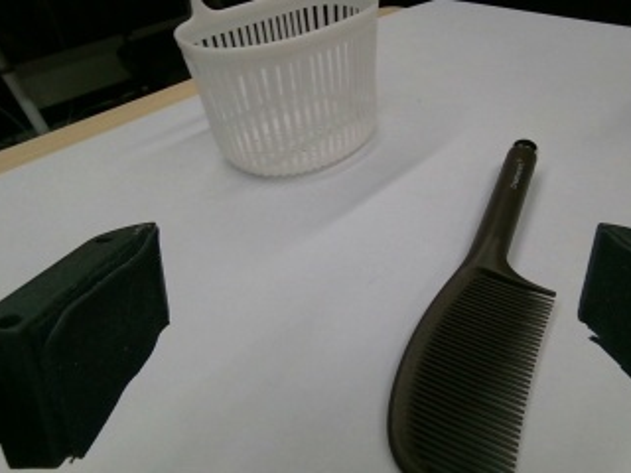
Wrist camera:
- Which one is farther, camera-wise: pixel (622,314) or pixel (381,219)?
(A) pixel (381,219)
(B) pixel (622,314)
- A
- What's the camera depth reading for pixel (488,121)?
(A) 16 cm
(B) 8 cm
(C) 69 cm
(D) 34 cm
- D
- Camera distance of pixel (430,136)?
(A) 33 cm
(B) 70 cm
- A
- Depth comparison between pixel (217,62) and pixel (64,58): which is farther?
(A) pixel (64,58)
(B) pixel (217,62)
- A
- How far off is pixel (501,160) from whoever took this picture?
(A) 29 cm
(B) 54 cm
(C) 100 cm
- A
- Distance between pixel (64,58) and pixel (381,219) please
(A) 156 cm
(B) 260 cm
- A
